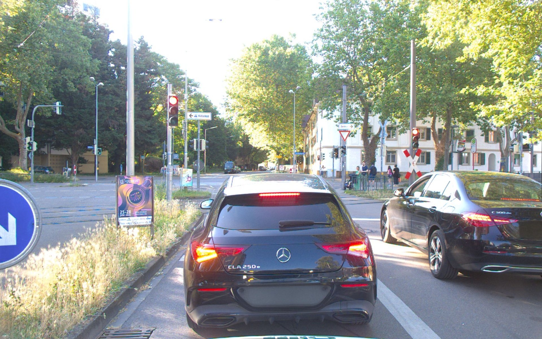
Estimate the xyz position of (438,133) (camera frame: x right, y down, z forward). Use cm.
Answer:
(2126, -416, 5946)

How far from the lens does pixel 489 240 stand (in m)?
5.29

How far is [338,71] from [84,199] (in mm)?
28152

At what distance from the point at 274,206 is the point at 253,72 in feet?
199

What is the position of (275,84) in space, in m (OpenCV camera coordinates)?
(0.00, -11.20, 65.03)

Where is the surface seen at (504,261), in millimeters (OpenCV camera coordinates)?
(2648, 1038, 5265)

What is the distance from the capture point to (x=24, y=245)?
11.5 ft

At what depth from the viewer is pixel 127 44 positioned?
27.0ft

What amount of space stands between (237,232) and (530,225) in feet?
12.1

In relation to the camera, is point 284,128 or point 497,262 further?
point 284,128

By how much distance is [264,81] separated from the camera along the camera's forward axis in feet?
208

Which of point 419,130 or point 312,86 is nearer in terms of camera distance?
point 312,86

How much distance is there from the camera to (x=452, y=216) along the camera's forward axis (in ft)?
19.6

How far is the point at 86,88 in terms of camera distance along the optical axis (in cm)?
4619

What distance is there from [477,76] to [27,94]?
4040 centimetres

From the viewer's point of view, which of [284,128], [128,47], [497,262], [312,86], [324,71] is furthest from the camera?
[284,128]

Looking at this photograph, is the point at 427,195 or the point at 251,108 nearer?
the point at 427,195

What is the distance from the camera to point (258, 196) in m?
4.09

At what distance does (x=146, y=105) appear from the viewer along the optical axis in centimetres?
6138

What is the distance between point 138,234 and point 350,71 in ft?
124

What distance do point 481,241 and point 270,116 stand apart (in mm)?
60208

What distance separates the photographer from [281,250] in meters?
3.52

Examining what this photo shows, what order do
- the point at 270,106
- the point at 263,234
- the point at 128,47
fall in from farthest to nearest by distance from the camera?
the point at 270,106 > the point at 128,47 > the point at 263,234
